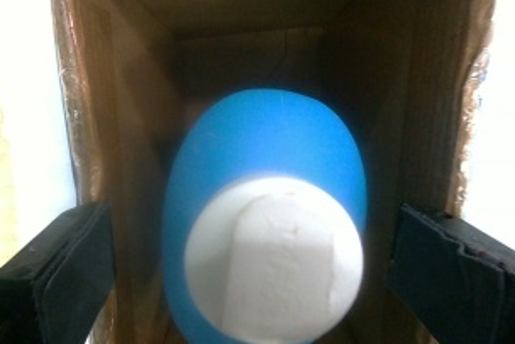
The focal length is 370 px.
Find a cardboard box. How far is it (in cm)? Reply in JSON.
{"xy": [373, 51], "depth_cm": 14.0}
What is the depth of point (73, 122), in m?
0.094
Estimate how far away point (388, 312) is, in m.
0.115
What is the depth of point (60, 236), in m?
0.074
